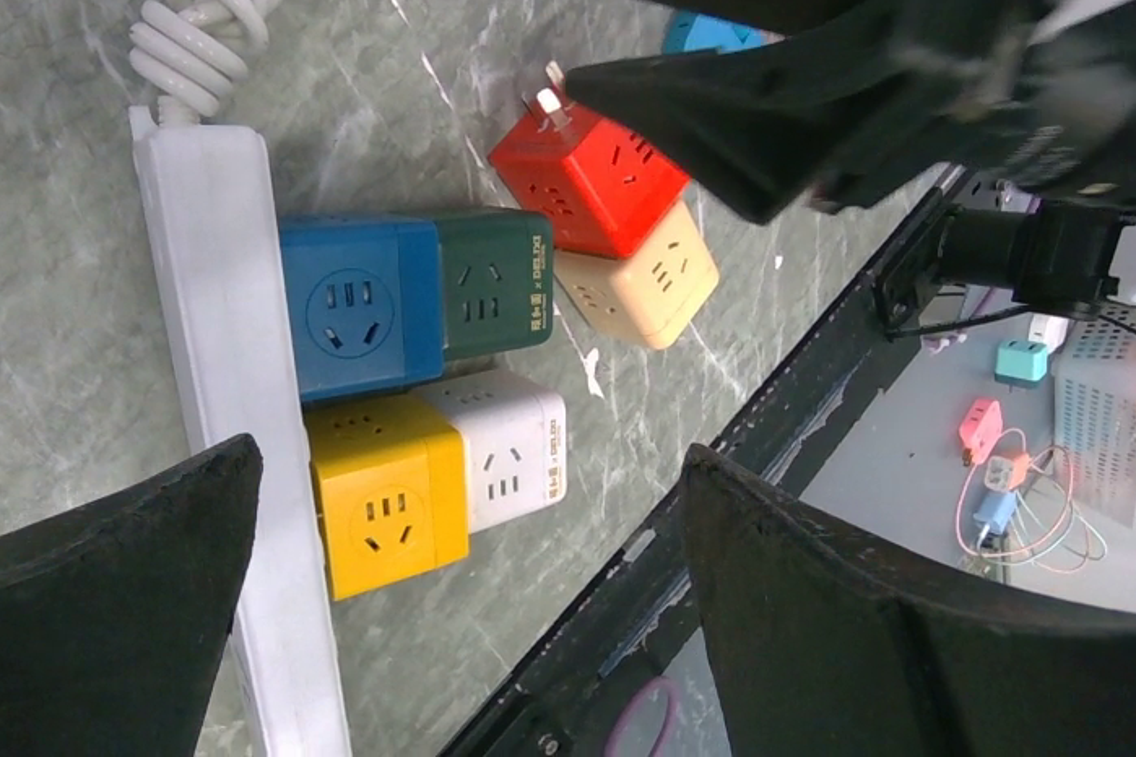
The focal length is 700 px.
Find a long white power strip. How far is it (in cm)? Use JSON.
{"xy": [200, 163], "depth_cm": 18.8}
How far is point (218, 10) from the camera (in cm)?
20.6
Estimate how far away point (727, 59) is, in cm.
18.5
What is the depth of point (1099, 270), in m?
0.487
